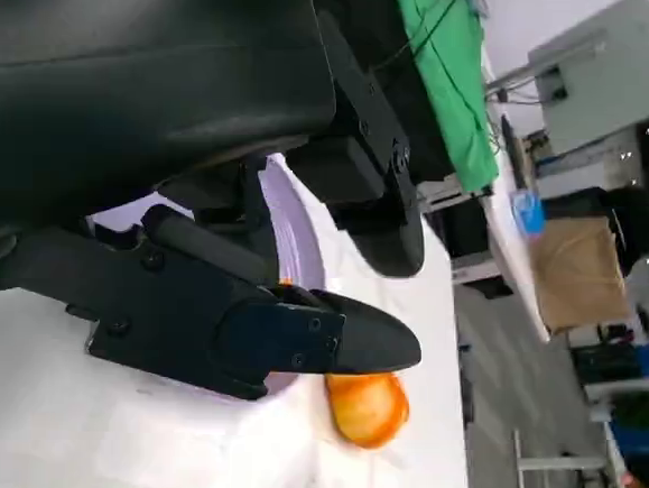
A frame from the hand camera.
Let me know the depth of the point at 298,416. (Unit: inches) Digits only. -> 13.6
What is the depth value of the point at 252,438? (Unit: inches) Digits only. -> 11.7
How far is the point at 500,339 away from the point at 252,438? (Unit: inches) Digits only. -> 140.5
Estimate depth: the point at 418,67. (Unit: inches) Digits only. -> 29.1
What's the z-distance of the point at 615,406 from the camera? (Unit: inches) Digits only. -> 199.6
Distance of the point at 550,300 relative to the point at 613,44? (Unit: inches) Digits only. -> 29.3
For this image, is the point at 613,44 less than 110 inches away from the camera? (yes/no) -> Yes.
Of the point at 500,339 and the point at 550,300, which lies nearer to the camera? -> point at 550,300
